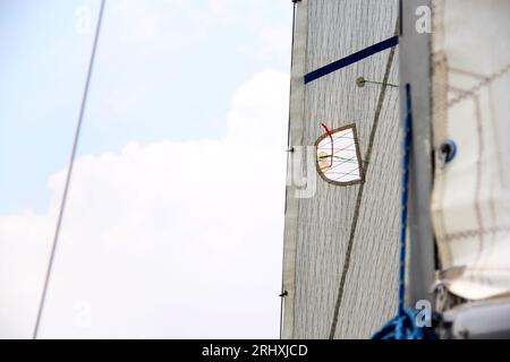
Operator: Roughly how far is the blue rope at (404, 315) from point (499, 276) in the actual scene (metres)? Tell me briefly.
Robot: The blue rope at (404, 315) and point (499, 276) sit about 0.38 metres from each other.
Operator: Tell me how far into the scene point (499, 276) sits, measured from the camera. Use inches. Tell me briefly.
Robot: From the viewpoint of this photo, point (499, 276) is 138 inches away.
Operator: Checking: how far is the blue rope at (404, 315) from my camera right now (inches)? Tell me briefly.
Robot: The blue rope at (404, 315) sits 141 inches from the camera.
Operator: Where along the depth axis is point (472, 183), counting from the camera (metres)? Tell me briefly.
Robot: The estimated depth of point (472, 183) from the camera is 3.66 metres.
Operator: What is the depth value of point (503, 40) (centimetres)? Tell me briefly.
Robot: Point (503, 40) has a depth from the camera of 382 centimetres.
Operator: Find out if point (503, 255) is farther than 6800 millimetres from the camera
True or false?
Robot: False
